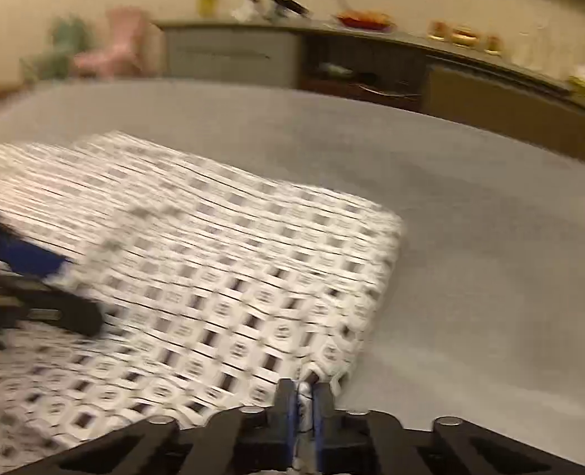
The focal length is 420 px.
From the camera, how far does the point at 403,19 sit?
5.155 ft

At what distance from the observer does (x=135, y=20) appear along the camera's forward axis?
6.249 feet

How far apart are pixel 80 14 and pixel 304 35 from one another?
1488mm

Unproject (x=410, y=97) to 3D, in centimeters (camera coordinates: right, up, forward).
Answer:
(43.9, 54.5, 149.5)

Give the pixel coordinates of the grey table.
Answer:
(533, 266)

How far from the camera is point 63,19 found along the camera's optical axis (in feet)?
6.591

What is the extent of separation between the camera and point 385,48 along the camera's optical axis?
61.15 inches

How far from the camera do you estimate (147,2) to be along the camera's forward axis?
1.866 metres

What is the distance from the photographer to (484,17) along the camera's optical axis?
1.431 meters

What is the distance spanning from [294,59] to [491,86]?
72.5cm

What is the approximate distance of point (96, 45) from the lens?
2.091 meters

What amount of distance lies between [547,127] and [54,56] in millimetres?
2397

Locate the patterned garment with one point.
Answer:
[210,277]

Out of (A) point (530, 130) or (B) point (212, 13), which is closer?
(A) point (530, 130)

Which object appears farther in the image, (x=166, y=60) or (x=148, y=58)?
(x=148, y=58)

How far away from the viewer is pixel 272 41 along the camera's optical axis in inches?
58.68

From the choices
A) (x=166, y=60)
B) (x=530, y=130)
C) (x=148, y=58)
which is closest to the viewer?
(x=530, y=130)

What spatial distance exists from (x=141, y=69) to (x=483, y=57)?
170.0 cm

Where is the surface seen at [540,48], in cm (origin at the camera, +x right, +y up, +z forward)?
(92.8, 76.6, 129.2)
